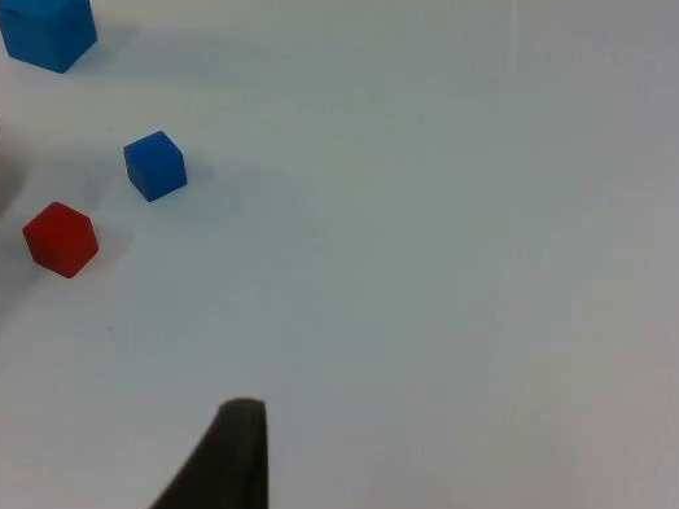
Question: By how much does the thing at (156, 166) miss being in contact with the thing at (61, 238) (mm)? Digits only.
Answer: 46

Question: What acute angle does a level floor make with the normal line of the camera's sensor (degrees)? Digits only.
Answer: 51

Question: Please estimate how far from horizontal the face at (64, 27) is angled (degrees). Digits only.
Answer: 89

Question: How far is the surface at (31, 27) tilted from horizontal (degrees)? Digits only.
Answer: 88

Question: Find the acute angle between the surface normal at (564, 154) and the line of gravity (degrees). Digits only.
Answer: 0

